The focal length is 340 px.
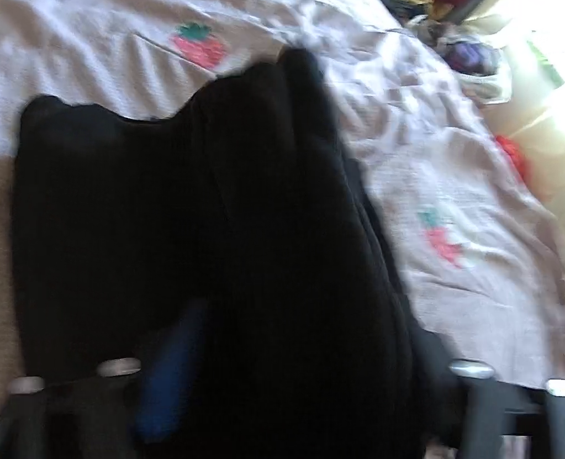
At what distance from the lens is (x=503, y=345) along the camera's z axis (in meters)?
0.279

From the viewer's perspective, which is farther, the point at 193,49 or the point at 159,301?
the point at 193,49

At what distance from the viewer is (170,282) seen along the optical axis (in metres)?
0.150

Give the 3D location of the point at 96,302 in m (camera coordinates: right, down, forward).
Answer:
(-0.086, 0.034, 0.138)

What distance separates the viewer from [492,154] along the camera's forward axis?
0.421 meters

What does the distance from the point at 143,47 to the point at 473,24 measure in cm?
173.2

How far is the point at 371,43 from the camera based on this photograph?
449mm

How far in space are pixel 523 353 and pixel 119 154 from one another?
0.424 meters

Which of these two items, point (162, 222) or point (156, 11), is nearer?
point (162, 222)

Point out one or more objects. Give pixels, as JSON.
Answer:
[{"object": "black garment", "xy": [183, 198]}, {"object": "strawberry-print bedspread", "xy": [17, 32]}]

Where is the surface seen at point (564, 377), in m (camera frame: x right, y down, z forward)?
(0.375, 0.204, 0.307)

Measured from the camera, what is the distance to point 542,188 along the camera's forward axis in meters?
1.247

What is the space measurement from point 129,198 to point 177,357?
4.16 inches

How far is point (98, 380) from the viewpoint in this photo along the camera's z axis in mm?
66

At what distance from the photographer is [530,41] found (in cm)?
120.1

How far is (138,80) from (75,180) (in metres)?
0.125

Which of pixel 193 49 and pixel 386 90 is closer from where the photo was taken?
pixel 193 49

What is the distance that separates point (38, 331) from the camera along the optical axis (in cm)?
12.4
